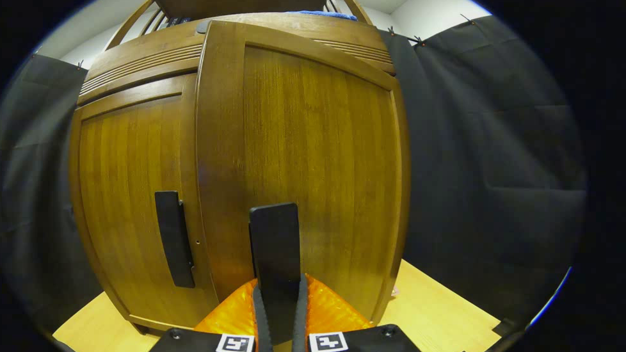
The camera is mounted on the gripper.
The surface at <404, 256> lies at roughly 0.948 metres from the camera.
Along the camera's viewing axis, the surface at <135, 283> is 0.199 metres out.
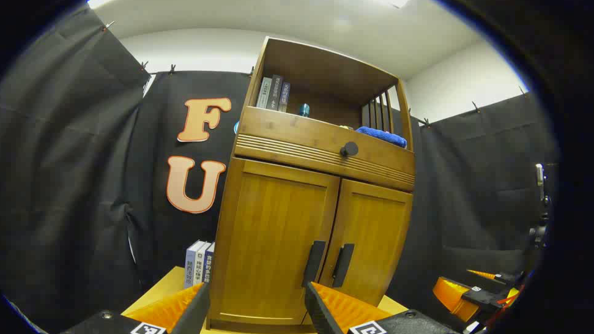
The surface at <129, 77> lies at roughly 0.698 metres from the camera.
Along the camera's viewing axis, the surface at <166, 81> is 0.944 metres out.
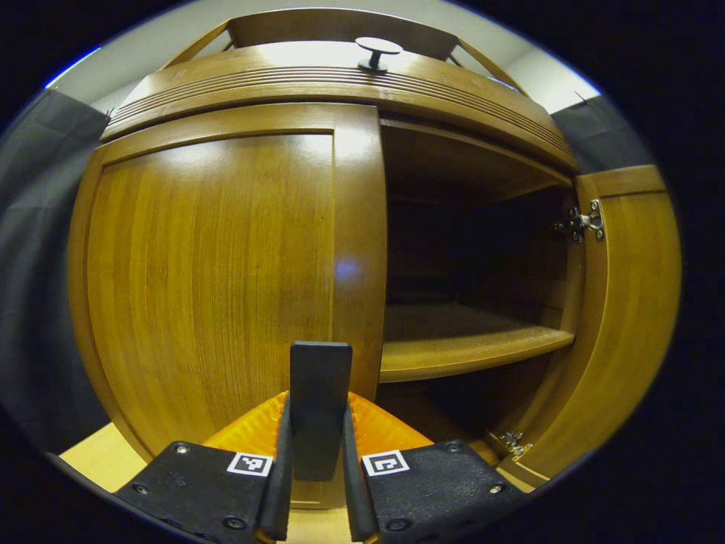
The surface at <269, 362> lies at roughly 0.135 metres from the camera.
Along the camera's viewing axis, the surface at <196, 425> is 0.124 metres out.
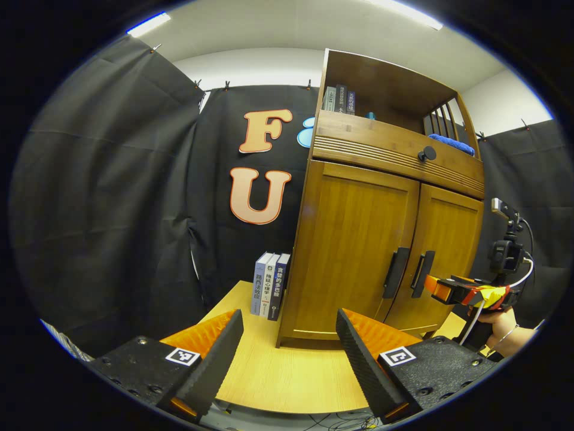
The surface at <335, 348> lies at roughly 0.485 metres from the camera.
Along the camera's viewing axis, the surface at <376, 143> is 0.388 metres out.
